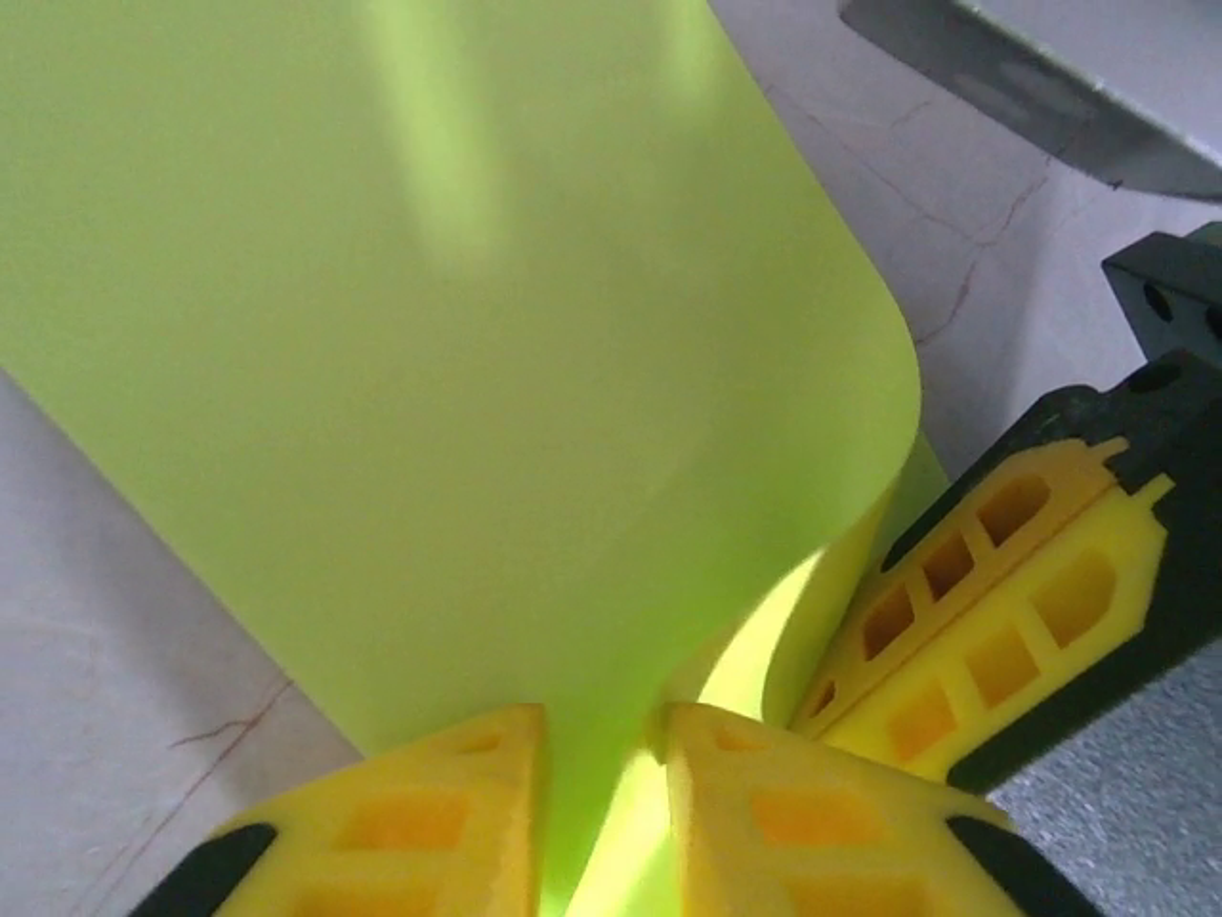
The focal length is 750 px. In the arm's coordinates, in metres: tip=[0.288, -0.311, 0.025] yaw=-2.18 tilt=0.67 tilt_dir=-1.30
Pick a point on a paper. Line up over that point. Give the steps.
Paper: pixel (464, 319)
Spot straight below the gripper: (589, 734)
Offset right in the picture: about -0.017 m
Offset up in the picture: about 0.053 m
Picture right, in the arm's axes = (cos(yaw), sin(yaw)) = (cos(-2.18), sin(-2.18)) = (-0.572, -0.820)
Picture up, in the arm's axes = (-sin(yaw), cos(yaw)) = (0.820, -0.572)
Move = offset right * picture right + offset up * picture up = -0.017 * (-0.572, -0.820) + 0.053 * (0.820, -0.572) = (0.053, -0.016) m
Target = tip + move = (0.288, -0.311) + (0.053, -0.016) = (0.341, -0.327) m
Distance to move = sqrt(0.053^2 + (-0.016)^2) = 0.055 m
Lined up before the move (within 0.02 m)? 0.055 >= 0.02, so no
